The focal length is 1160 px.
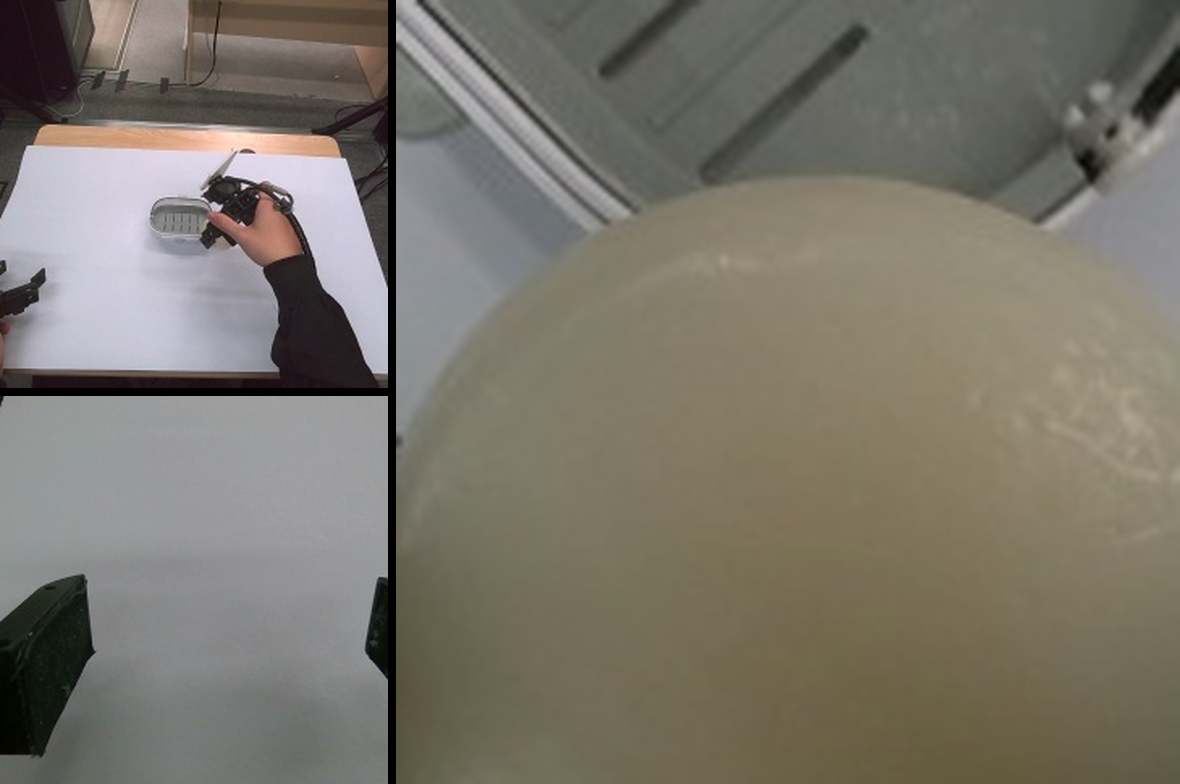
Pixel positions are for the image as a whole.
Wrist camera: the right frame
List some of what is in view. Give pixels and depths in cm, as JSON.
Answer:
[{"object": "cream white egg", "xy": [835, 616], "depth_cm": 7.4}]

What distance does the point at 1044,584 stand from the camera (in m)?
0.074

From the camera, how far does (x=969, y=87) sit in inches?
5.33

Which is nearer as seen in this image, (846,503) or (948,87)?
(846,503)

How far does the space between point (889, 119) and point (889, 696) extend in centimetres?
8.0

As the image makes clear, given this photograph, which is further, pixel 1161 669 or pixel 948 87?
pixel 948 87

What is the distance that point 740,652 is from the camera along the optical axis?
75 mm

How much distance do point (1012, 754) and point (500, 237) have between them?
0.126 m

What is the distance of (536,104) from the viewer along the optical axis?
0.122 meters

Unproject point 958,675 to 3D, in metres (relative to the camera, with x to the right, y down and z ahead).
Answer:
(0.011, 0.018, 0.074)

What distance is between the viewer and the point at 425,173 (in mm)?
177

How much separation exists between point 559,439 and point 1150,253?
4.56 inches

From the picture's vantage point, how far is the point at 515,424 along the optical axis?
7.6cm

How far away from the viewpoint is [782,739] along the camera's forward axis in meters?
0.075

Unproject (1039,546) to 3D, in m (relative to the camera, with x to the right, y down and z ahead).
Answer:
(0.016, 0.010, 0.074)

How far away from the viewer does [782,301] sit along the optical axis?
0.245 ft
